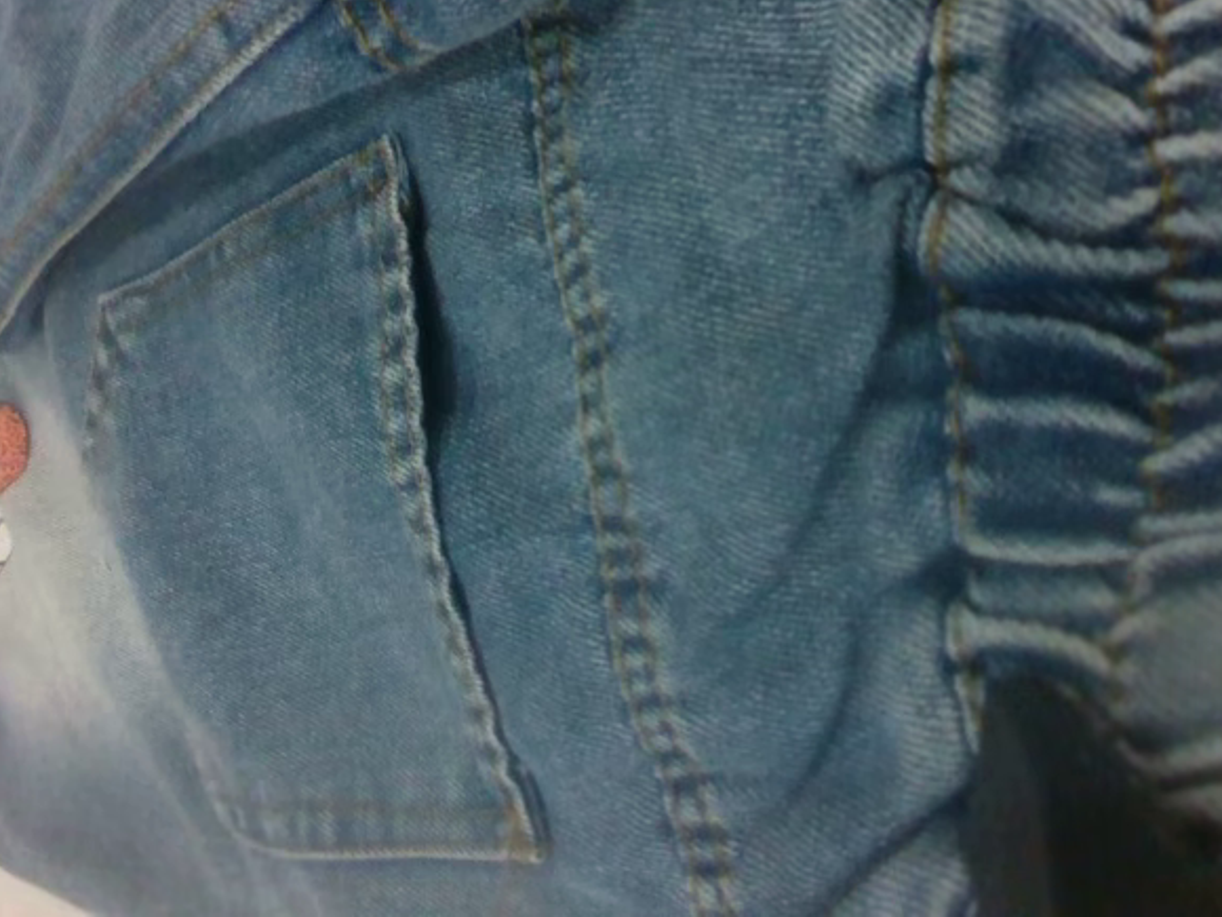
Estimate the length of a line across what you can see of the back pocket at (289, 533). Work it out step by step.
Physical span ≈ 12.0 cm
Edge pixels: (228, 226), (353, 854)
Apparent span = √((353 − 228)² + (854 − 226)²) = 640 px
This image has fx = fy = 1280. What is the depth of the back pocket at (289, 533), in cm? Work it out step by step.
Depth = focal length × physical span / apparent span = 1280 × 12.0 / 640 = 24.0 cm
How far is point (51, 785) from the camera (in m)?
0.35
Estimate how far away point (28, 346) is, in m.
0.30
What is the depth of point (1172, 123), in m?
0.12
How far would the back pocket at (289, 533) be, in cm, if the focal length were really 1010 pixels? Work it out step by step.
Depth = focal length × physical span / apparent span = 1010 × 12.0 / 640 = 18.9 cm
